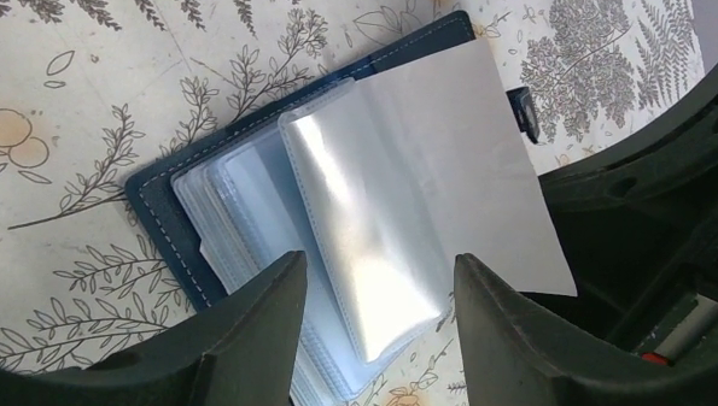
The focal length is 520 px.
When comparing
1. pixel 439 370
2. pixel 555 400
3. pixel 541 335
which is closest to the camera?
pixel 555 400

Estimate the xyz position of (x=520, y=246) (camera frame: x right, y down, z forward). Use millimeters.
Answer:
(56, 15, 178)

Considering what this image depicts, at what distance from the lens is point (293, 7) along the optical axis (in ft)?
0.615

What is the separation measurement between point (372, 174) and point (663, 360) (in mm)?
111

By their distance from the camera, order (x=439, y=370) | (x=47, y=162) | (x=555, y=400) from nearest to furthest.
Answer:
(x=555, y=400), (x=47, y=162), (x=439, y=370)

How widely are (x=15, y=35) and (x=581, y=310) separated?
0.630 feet

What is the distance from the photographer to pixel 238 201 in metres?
0.155

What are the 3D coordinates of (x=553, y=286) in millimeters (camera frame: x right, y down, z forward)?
(68, 29, 179)

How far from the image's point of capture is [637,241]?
0.165 meters

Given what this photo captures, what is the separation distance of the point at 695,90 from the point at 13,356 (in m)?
0.213

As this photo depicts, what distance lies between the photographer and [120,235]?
15.0 centimetres

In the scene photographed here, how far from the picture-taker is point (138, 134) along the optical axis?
15.4 centimetres

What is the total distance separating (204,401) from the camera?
0.068m

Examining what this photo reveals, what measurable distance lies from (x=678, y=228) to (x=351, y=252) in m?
0.101

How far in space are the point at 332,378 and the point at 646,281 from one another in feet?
0.357

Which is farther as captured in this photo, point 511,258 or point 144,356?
point 511,258

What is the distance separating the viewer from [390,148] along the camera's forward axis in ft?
0.560

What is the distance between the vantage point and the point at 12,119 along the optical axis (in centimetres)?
13.5

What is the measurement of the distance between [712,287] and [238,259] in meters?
0.141

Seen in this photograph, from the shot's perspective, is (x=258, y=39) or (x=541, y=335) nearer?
(x=541, y=335)

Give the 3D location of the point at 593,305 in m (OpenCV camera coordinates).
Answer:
(0.083, 0.036, 0.179)

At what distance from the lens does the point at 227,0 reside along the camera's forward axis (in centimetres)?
17.2

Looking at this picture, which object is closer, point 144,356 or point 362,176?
point 144,356
